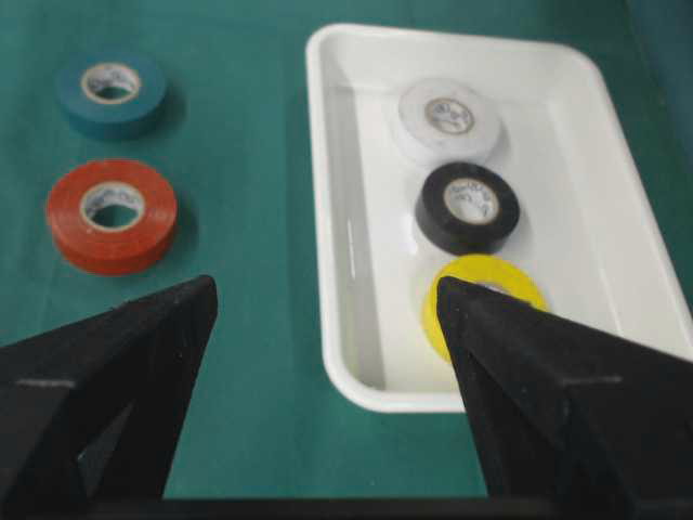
Q1. Please identify which of the spot at x=659, y=389 and the spot at x=672, y=278 is nearest the camera.
A1. spot at x=659, y=389

Q2. Between the spot at x=659, y=389 and the spot at x=108, y=121, what's the distance (mm)? Just the number.
A2. 421

Q3. Quick one: depth of the spot at x=108, y=121 (mm)? Just the number.
A3. 447

Q4. The spot at x=156, y=52 is further than the spot at x=90, y=368 by how much (mm)? Just the number.
A4. 412

Q5. camera to the spot at x=561, y=139 distance pls
(Unit: mm) Just the number.
A5. 531

Q6. In this photo, does the spot at x=367, y=189 lie less than 300 millimeters from the point the shot was taken from? (yes/no)
A6. no

